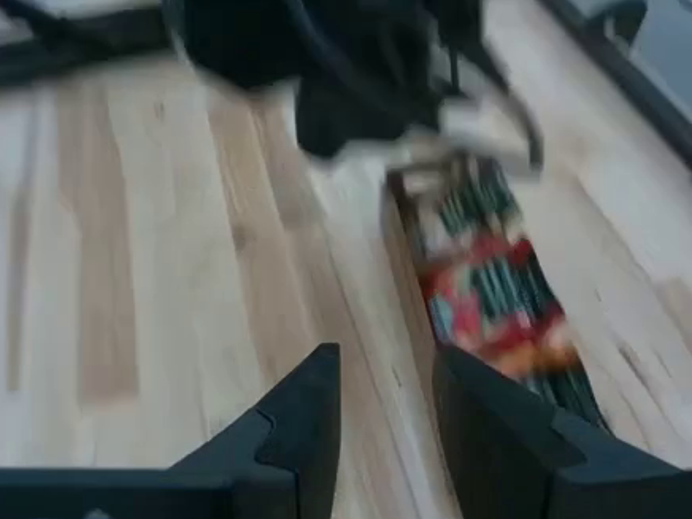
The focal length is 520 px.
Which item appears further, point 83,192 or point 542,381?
point 83,192

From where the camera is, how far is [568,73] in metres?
0.537

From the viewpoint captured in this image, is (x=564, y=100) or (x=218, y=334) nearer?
(x=218, y=334)

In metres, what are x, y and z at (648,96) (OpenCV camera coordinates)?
(0.285, -0.154, 0.492)

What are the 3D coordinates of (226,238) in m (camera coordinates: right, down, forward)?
(-0.103, -0.017, 0.442)

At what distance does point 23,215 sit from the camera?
0.469 m

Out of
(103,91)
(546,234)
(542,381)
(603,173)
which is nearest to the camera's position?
(542,381)

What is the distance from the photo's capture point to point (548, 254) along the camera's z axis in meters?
0.417

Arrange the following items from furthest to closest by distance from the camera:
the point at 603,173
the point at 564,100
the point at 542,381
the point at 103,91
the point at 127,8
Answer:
the point at 127,8 → the point at 103,91 → the point at 564,100 → the point at 603,173 → the point at 542,381

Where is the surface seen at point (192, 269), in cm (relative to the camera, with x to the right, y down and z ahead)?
(-12.7, 0.8, 42.5)

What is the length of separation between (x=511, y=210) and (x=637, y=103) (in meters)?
0.247

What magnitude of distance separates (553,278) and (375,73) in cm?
25.4

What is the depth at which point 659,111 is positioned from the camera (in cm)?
48.1

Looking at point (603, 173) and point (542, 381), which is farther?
point (603, 173)

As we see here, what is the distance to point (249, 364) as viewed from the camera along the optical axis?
37.7 cm

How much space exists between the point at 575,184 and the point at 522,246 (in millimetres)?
154

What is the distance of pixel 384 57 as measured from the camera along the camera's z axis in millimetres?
222

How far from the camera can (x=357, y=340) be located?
0.384 metres

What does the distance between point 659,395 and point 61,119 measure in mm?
598

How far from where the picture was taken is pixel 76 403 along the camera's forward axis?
36.5cm

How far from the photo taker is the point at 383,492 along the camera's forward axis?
1.062 feet

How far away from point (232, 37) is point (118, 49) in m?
0.475

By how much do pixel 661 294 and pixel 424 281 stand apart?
185 mm
